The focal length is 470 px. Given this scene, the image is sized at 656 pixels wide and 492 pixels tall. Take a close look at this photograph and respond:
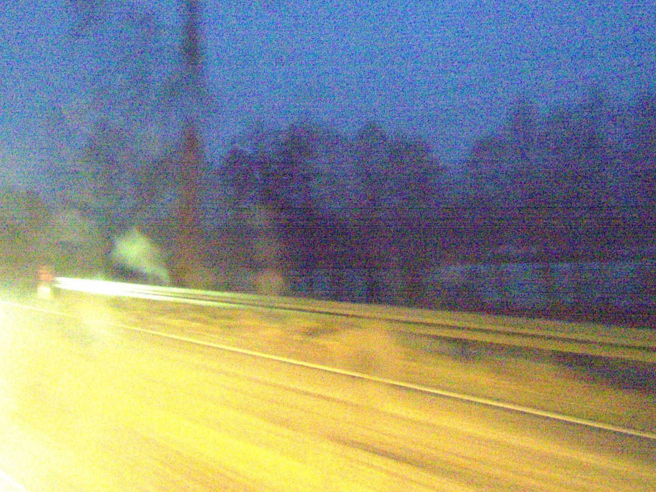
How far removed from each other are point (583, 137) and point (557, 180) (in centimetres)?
371

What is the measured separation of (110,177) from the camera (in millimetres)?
51311

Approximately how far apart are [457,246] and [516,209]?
16.3 m

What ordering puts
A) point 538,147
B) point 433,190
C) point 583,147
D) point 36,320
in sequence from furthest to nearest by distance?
point 538,147 > point 583,147 > point 433,190 > point 36,320

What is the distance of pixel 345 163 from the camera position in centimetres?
4906

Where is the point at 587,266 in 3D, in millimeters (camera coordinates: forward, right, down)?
(41168, 21754, 1687)

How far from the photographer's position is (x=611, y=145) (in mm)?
40658

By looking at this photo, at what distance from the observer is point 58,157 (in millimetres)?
53248

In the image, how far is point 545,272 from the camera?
4222 cm

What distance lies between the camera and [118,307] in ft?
38.8

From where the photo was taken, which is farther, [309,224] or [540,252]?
[309,224]

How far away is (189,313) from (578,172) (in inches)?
1388

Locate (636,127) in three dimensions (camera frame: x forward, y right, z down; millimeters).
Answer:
(39501, 24728, -9266)

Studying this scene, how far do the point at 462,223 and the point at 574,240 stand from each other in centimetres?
1744

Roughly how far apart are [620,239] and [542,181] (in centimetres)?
789

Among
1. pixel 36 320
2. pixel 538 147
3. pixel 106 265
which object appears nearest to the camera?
pixel 36 320

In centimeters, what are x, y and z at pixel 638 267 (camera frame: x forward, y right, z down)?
(3931, 2465, 168)

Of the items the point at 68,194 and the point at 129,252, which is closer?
the point at 129,252

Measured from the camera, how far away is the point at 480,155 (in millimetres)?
43611

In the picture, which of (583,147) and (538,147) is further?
(538,147)

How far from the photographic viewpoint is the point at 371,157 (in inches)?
1964

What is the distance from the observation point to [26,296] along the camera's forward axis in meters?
14.9

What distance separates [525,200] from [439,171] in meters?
16.1
